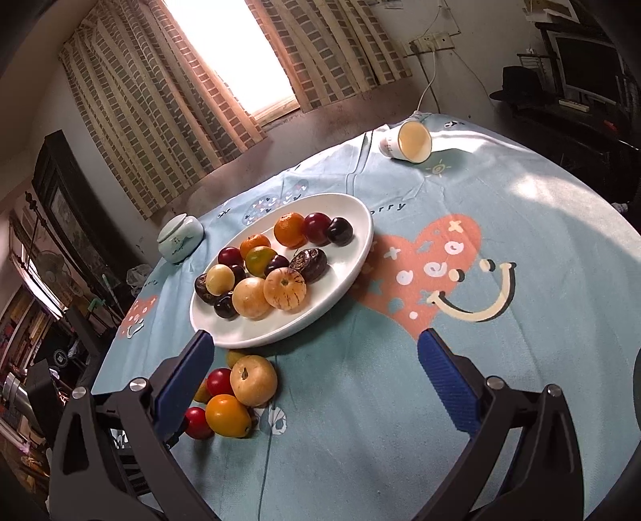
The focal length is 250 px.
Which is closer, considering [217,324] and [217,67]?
[217,324]

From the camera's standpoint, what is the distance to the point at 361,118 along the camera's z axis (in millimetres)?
939

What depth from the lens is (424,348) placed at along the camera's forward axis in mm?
103

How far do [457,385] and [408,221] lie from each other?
22.5 cm

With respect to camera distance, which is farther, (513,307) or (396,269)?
(396,269)

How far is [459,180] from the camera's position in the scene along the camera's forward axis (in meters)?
0.27

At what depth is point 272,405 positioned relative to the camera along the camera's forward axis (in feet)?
0.59

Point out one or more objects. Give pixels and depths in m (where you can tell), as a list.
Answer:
- lidded pale green jar [179,237]: 0.538 m
- tan apple-like fruit [253,380]: 0.177 m
- paper cup [407,140]: 0.342 m
- orange fruit [227,416]: 0.159 m
- white oval plate [345,277]

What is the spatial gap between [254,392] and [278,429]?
3.7cm

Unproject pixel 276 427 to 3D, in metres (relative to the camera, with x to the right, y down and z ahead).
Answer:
(-0.033, 0.133, 0.164)

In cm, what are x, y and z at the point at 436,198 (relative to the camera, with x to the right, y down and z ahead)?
(14.6, -7.8, 27.0)

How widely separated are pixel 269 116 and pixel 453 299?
42.34 inches

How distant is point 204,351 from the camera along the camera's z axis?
10.0cm

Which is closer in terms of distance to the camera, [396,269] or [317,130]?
[396,269]

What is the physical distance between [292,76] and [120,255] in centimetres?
152.4

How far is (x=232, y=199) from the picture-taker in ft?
2.30

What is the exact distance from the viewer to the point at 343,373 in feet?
0.58

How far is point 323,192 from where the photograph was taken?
42.8 cm
